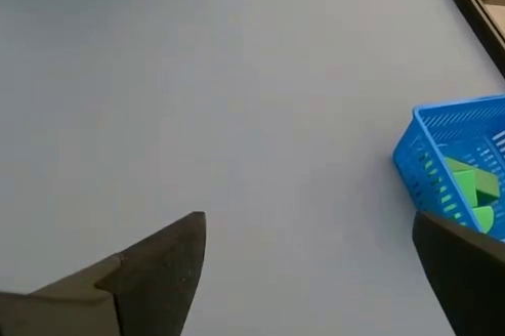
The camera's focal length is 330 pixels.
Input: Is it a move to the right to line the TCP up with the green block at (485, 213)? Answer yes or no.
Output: Yes
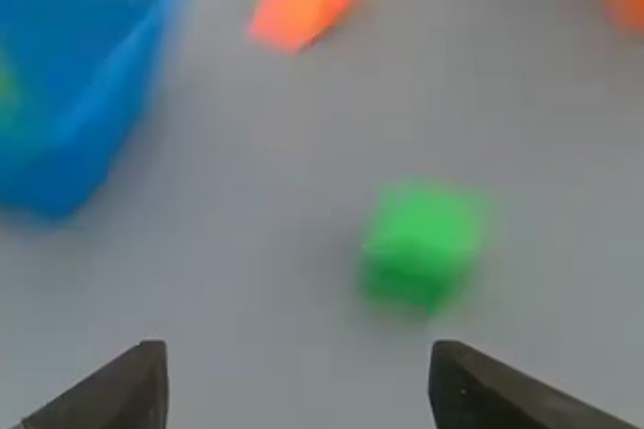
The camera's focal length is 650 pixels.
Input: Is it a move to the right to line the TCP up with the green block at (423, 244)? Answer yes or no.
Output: Yes
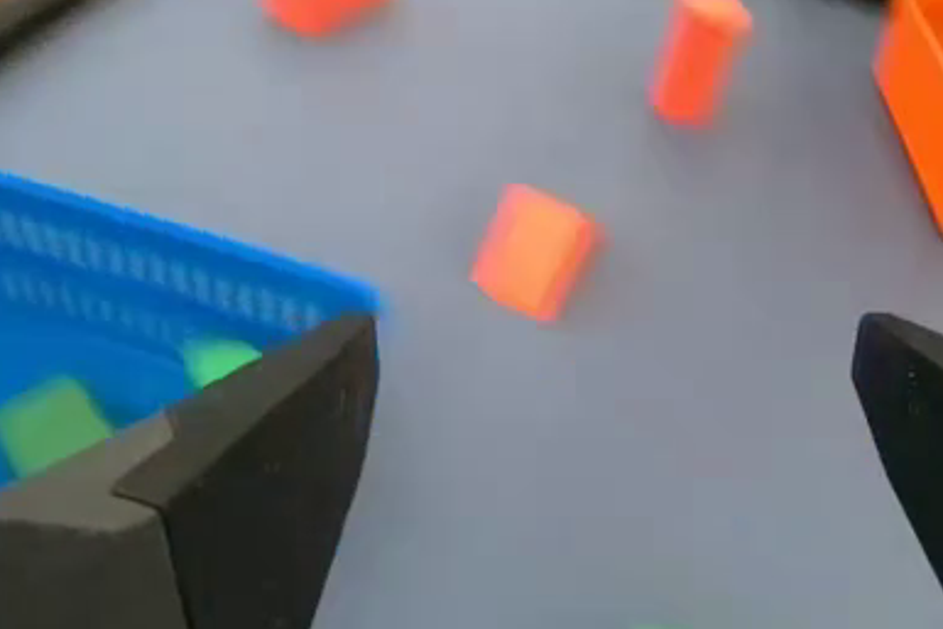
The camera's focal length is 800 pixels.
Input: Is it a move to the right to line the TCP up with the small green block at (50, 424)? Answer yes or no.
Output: No
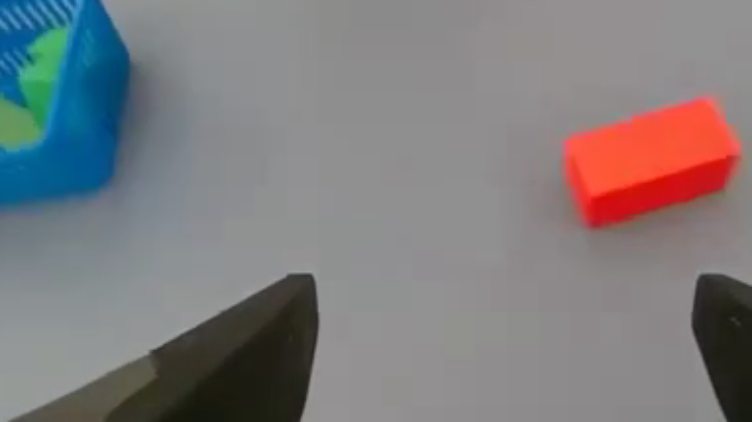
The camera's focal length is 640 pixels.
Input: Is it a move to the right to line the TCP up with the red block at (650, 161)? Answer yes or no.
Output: Yes
